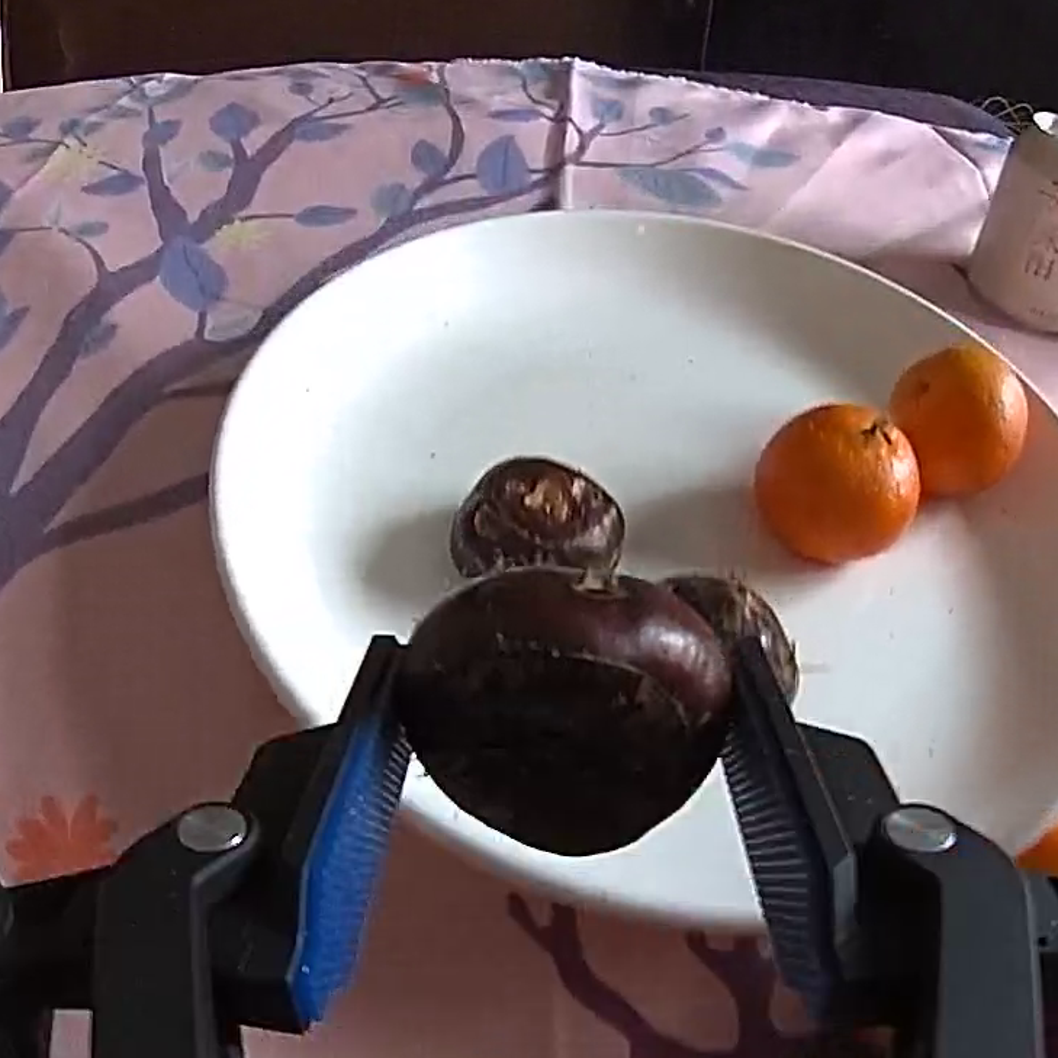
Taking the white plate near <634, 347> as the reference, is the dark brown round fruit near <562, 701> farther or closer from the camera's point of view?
closer
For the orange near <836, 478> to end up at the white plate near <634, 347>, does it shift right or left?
left
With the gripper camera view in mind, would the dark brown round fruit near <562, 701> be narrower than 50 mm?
Yes.
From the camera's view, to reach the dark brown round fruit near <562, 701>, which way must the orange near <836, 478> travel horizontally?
left
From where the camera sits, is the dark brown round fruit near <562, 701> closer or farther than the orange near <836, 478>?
closer
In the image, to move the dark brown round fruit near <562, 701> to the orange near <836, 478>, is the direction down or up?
up
